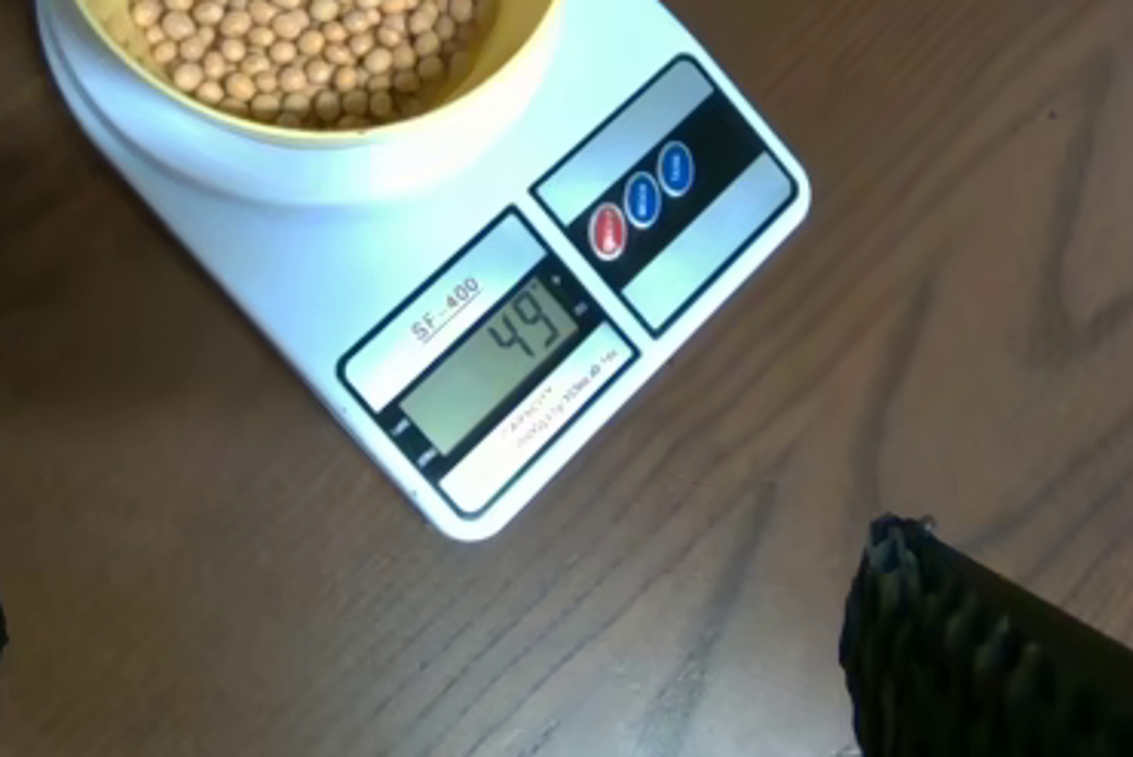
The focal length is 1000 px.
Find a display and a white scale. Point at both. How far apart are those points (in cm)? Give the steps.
Display: at (525, 332), depth: about 27.2 cm
White scale: at (476, 283), depth: about 27.0 cm
Gap in the image plane: about 1.9 cm
Depth gap = 27.2 - 27.0 = 0.2 cm
Straight-line distance = sqrt(gap in the image plane^2 + depth gap^2) = sqrt(1.9^2 + 0.2^2) = 1.9 cm
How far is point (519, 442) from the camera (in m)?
0.266
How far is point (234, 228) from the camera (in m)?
0.263
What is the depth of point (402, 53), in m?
0.251
